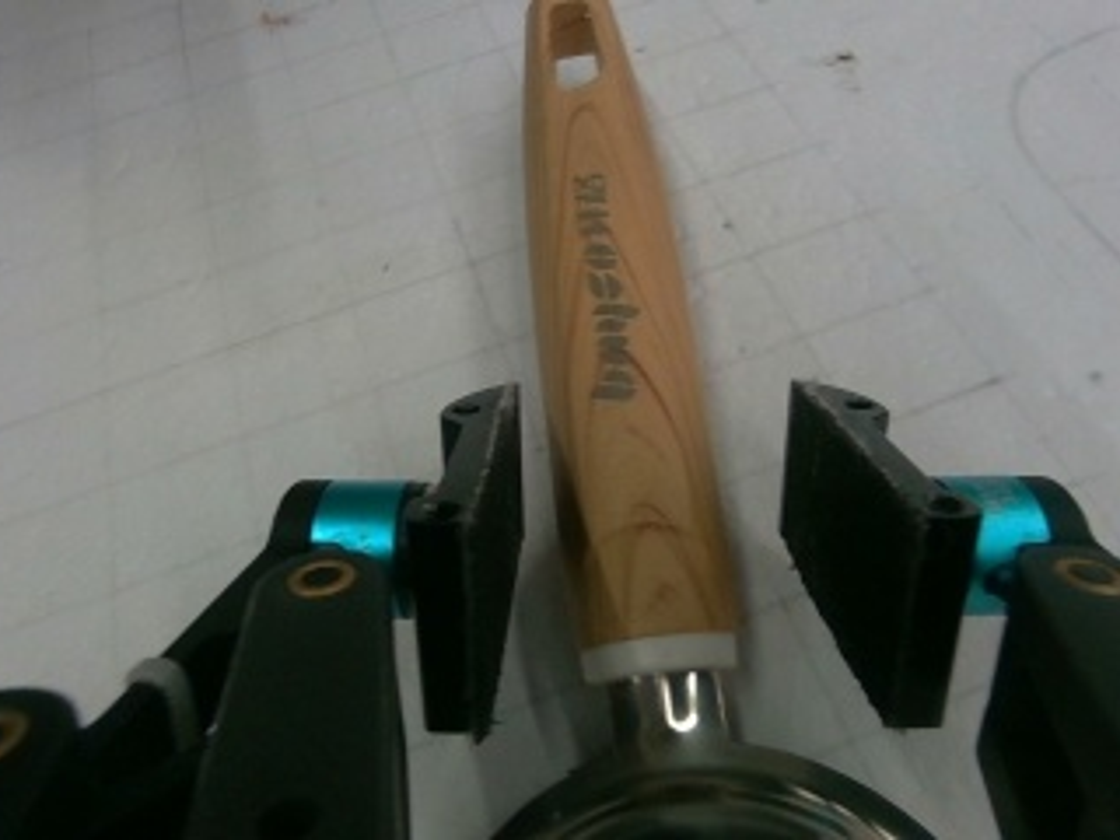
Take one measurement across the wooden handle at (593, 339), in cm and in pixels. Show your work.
True size ≈ 2.2 cm
Edge pixels: (539, 348), (688, 325)
Size in pixels = sqrt((688 - 539)^2 + (348 - 325)^2) = 151 px
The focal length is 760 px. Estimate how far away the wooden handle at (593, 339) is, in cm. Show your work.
Depth = focal length * true size / size in pixels = 760 * 2.2 / 151 = 11.1 cm
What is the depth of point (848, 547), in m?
0.080
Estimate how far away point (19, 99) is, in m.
0.187
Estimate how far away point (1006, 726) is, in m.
0.067
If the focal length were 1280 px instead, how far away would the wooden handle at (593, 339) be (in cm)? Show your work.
Depth = focal length * true size / size in pixels = 1280 * 2.2 / 151 = 18.6 cm
